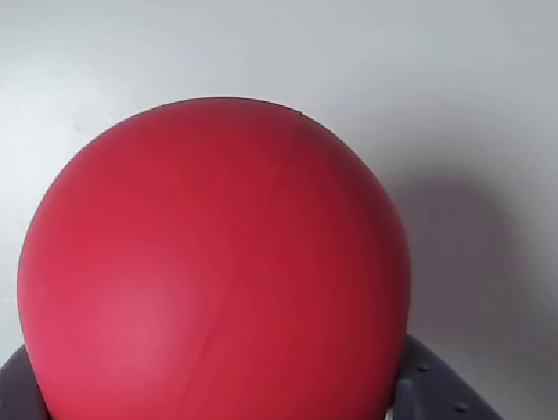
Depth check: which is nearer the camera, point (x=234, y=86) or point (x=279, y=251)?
Point (x=279, y=251).
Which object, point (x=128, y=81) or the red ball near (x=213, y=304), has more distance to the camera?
Point (x=128, y=81).
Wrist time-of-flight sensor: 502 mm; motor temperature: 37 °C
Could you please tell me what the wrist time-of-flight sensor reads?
The wrist time-of-flight sensor reads 502 mm.
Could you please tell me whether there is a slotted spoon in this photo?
No, there is no slotted spoon in this photo.
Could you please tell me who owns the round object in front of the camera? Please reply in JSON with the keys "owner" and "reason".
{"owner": null, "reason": "I can't tell who owns it from the photo."}
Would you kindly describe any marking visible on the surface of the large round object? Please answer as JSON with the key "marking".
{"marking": "a thin, faint seam-like line"}
